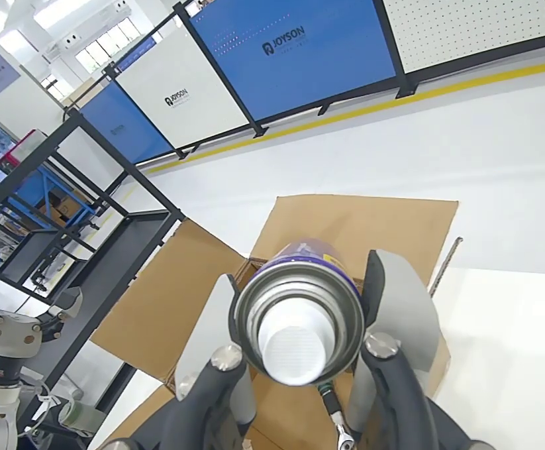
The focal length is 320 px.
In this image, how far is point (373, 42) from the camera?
2.22 metres

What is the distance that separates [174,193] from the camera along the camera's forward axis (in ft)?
11.35

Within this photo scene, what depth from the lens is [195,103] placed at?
335.5 centimetres

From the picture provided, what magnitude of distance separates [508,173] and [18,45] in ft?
17.08

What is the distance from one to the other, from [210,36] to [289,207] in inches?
107.60

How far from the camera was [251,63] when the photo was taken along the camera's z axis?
2.79 meters

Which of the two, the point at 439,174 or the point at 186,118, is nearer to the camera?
the point at 439,174

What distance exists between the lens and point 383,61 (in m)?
2.28

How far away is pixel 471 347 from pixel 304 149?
7.573ft

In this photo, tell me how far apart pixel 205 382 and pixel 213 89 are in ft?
10.99

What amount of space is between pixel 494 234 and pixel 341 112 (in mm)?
1832

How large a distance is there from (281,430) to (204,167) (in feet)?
10.84

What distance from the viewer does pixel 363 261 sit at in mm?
380

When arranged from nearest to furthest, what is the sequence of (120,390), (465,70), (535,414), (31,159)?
(535,414)
(31,159)
(120,390)
(465,70)

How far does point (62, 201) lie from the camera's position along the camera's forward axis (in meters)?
3.37

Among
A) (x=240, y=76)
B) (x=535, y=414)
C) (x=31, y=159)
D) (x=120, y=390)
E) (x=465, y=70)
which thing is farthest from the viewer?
(x=240, y=76)

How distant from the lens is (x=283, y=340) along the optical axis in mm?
84

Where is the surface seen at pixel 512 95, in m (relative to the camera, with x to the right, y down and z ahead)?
(1.318, -0.722, 1.684)

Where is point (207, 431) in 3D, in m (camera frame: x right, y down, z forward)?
(-0.015, 0.046, 0.068)

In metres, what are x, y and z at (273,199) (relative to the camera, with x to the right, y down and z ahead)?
(-0.018, -0.138, 2.286)

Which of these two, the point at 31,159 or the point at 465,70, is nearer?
the point at 31,159

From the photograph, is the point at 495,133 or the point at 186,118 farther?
the point at 186,118

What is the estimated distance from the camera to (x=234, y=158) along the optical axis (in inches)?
127.61
